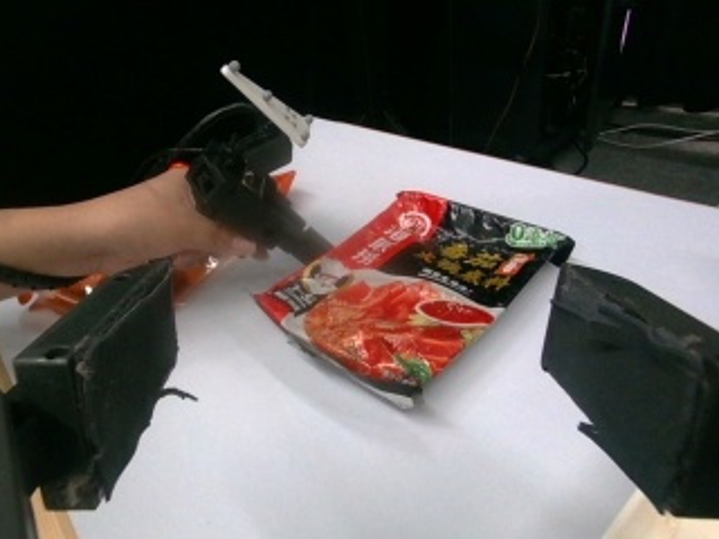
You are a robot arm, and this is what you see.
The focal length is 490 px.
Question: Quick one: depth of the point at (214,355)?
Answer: 35.5 cm

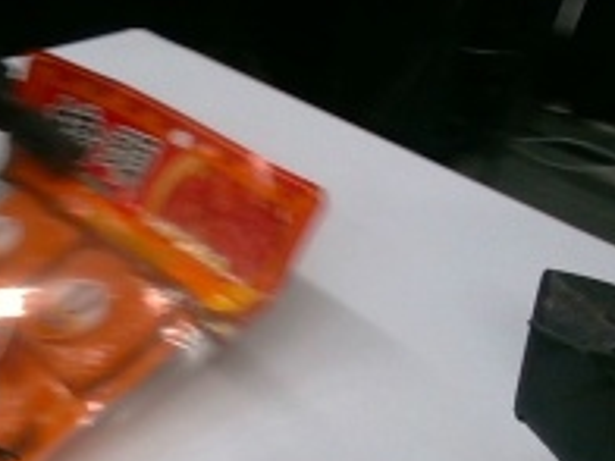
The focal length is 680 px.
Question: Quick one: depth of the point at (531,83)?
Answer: 183.3 cm

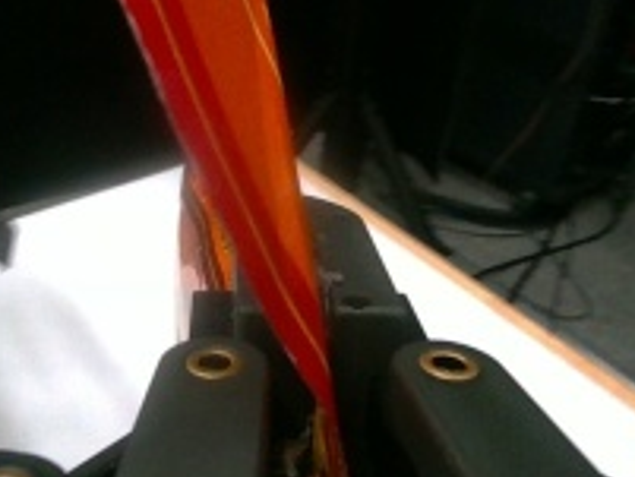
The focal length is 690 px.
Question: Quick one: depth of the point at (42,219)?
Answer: 64.3 cm

